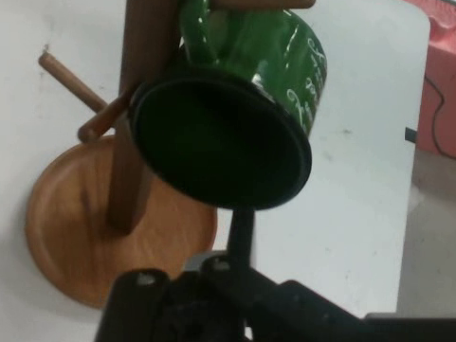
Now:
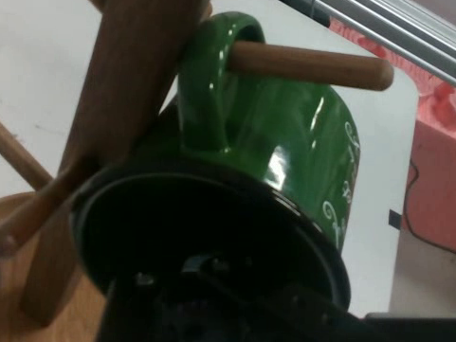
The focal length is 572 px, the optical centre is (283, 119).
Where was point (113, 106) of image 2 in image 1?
[144, 44]
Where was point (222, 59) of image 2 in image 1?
[205, 1]
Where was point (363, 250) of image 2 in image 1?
[383, 162]
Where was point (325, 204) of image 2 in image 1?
[289, 91]
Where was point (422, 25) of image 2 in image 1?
out of view
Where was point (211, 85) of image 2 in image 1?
[200, 20]
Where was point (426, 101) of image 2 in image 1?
[454, 32]
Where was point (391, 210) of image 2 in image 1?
[406, 128]
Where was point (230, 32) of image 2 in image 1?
out of view
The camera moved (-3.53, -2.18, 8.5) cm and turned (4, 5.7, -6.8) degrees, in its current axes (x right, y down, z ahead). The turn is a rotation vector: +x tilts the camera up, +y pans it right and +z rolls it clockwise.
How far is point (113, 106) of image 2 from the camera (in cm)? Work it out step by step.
Same point in image 1: (144, 44)
Lens distortion: small
Corrected for the turn = (144, 44) rotated by (-4, -5.7, 6.8) degrees = (91, 63)
Disparity in y = 63 − 106 = -43 px
Pixels from centre = 63 − 119 = -56 px
Depth = (focal length × move down − pixels from centre × move ahead) / disparity = (572 × (-2.18) − (-56) × 8.5) / (-43) = (-1246.96 − (-476)) / (-43) = -770.96 / (-43) = 17.9 cm
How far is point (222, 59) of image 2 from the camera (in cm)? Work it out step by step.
Same point in image 1: (205, 1)
Lens distortion: small
Corrected for the turn = (205, 1) rotated by (-4, -5.7, 6.8) degrees = (160, 29)
Disparity in x = 160 − 222 = -62 px
Pixels from centre = 160 − 283 = -123 px
Depth = (focal length × move right − pixels from centre × move ahead) / disparity = (572 × (-3.53) − (-123) × 8.5) / (-62) = (-2019.16 − (-1045.5)) / (-62) = -973.66 / (-62) = 15.7 cm
